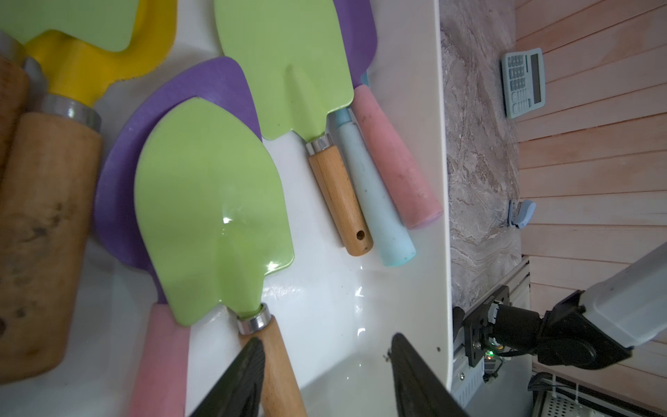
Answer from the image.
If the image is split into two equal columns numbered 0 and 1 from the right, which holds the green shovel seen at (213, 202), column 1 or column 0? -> Column 1.
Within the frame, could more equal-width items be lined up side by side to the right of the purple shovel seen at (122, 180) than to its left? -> Yes.
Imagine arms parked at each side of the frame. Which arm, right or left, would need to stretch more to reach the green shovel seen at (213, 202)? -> Right.
